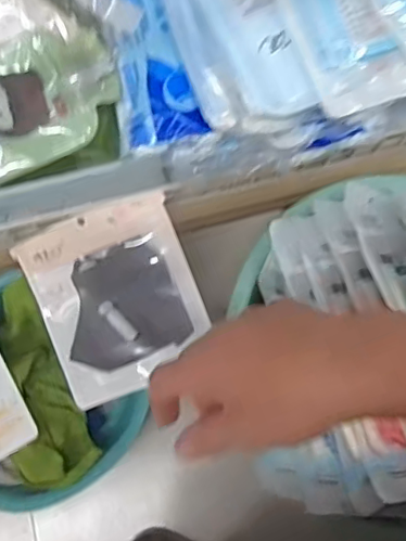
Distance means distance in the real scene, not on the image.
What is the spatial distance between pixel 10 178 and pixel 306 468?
374mm

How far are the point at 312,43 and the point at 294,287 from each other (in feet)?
0.764

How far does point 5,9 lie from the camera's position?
545mm

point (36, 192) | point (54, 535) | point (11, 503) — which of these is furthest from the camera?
point (54, 535)

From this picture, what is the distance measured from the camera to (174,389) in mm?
367

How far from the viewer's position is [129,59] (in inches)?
21.92

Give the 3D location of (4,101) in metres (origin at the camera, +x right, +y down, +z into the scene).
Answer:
(-0.179, -0.154, 0.553)

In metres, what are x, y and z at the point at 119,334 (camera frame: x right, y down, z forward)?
(-0.085, 0.063, 0.657)

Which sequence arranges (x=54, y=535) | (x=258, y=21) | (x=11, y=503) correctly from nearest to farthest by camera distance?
(x=258, y=21)
(x=11, y=503)
(x=54, y=535)

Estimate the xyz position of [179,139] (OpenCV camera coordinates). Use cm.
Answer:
(-2.1, -11.7, 54.2)

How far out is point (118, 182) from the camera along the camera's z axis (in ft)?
1.993

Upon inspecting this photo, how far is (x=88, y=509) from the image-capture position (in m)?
0.739

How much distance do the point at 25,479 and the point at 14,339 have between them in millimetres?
143

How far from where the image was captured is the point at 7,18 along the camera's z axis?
547 millimetres

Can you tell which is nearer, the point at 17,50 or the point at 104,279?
the point at 17,50

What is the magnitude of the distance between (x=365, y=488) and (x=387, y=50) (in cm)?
38.3

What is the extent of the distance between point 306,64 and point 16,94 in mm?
262

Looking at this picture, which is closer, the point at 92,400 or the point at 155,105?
the point at 155,105

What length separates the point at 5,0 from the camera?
543 mm

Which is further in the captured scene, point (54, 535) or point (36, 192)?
point (54, 535)

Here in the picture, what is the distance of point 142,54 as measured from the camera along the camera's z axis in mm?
553

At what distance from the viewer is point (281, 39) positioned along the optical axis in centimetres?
52.8

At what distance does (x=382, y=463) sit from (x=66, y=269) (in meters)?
0.356
